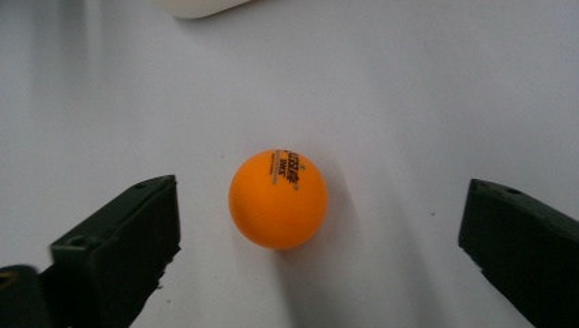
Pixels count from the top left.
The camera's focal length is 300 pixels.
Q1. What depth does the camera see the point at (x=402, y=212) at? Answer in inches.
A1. 5.3 inches

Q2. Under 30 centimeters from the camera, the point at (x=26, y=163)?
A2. yes

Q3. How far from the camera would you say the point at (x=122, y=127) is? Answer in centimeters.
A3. 17.3 centimeters

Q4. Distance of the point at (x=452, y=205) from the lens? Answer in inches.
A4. 5.2 inches

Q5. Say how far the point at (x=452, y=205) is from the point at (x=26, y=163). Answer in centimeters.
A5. 23.5 centimeters

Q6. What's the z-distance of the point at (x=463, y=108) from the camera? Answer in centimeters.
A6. 14.6 centimeters

